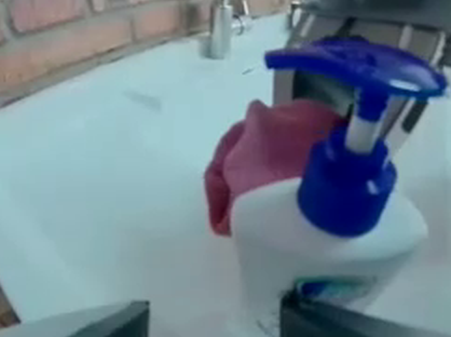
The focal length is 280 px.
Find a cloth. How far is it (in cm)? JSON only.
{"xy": [261, 149], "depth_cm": 12.5}
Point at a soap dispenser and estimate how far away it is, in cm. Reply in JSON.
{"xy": [314, 239], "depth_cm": 8.4}
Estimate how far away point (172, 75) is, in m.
0.478
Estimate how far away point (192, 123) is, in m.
0.392
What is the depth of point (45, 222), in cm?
24.7
